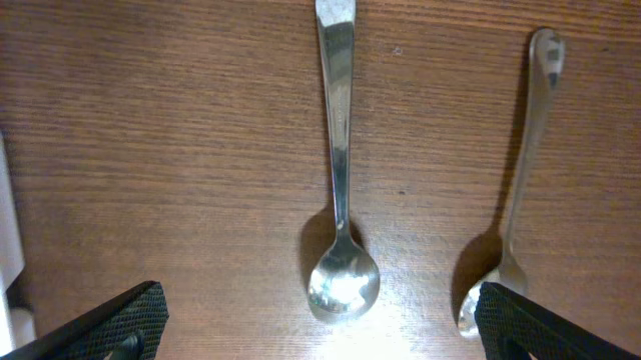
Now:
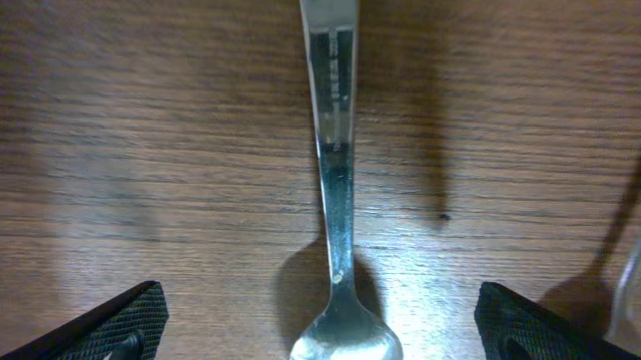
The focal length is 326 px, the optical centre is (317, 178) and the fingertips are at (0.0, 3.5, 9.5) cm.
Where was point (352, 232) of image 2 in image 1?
[348, 199]
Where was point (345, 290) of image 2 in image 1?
[344, 234]
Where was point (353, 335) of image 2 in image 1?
[349, 263]
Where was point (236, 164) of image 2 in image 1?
[281, 159]
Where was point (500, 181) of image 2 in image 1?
[432, 171]
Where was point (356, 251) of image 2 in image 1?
[350, 214]
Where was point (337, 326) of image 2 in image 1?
[338, 258]
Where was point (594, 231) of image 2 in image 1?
[489, 203]
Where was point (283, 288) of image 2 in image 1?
[304, 240]
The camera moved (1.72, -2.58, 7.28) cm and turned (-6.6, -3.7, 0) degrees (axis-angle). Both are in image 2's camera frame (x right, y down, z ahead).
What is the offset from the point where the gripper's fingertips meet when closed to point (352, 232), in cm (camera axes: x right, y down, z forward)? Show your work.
In image 1: (348, 199)
Lens distortion: small
Without the rotation = (348, 199) rotated by (6.6, 3.7, 0) degrees = (369, 161)
Shift in y = 161 - 232 = -71 px
Pixels from centre = 161 - 178 = -17 px
Depth = (focal length × move down - pixels from centre × move ahead) / shift = (326 × (-2.58) - (-17) × 7.28) / (-71) = (-841.08 - (-123.76)) / (-71) = -717.32 / (-71) = 10.1 cm
Right of the camera = (x - centre x) × depth / focal length = (352 - 317) × 10.1 / 326 = 1.1 cm
Down from the camera = (y - centre y) × depth / focal length = (232 - 178) × 10.1 / 326 = 1.7 cm
Offset = (right, down, depth) - fingertips = (1.1, 1.7, 10.1) - (0.0, 3.5, 9.5) = (1.1, -1.8, 0.6) cm
If I closed now, would that point be between the fingertips? maybe
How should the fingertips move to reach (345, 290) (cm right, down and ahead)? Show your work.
In image 1: (344, 234)
Lens distortion: small
Without the rotation = (344, 234) rotated by (6.6, 3.7, 0) degrees = (365, 196)
Shift in y = 196 - 290 = -94 px
Pixels from centre = 196 - 178 = 18 px
Depth = (focal length × move down - pixels from centre × move ahead) / shift = (326 × (-2.58) - 18 × 7.28) / (-94) = (-841.08 - 131.04) / (-94) = -972.12 / (-94) = 10.3 cm
Right of the camera = (x - centre x) × depth / focal length = (345 - 317) × 10.3 / 326 = 0.9 cm
Down from the camera = (y - centre y) × depth / focal length = (290 - 178) × 10.3 / 326 = 3.5 cm
Offset = (right, down, depth) - fingertips = (0.9, 3.5, 10.3) - (0.0, 3.5, 9.5) = (0.9, 0.0, 0.8) cm
If I closed now, would that point be between the fingertips? maybe
